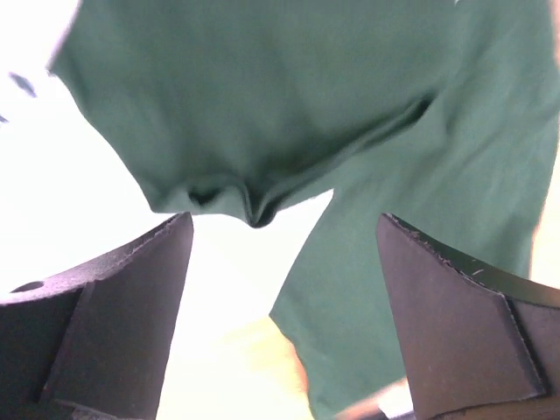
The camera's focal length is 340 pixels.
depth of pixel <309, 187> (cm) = 25
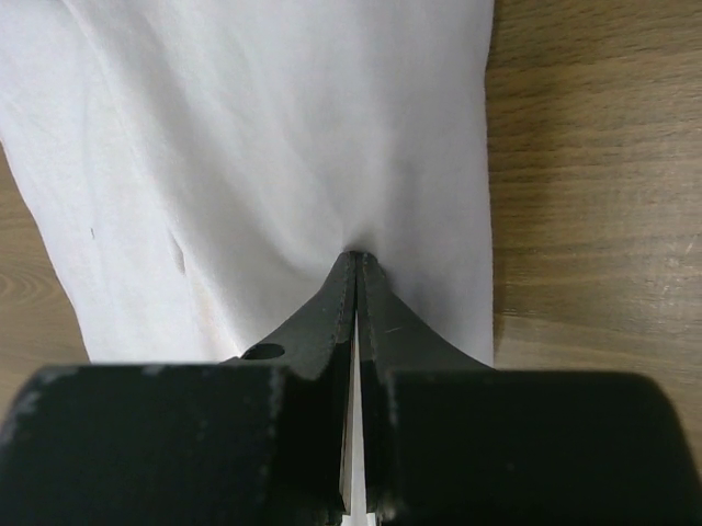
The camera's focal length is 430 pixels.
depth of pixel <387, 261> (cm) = 14
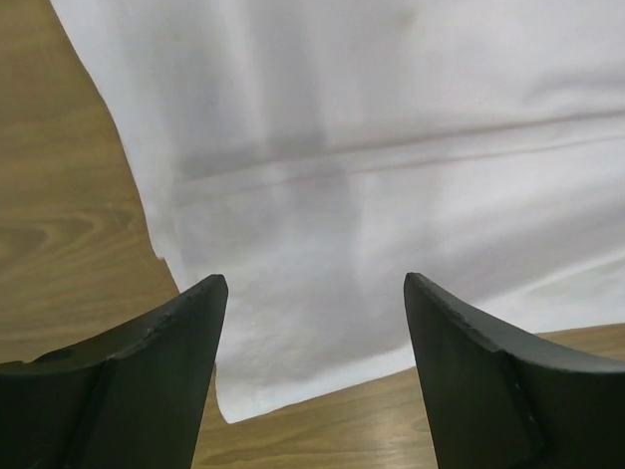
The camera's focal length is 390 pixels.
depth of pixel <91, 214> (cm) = 20
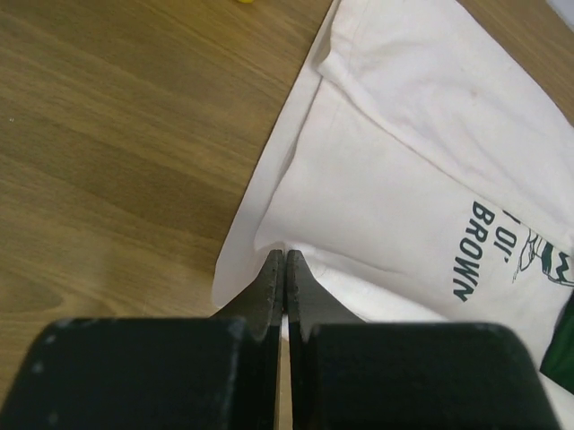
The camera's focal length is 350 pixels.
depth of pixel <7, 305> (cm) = 17
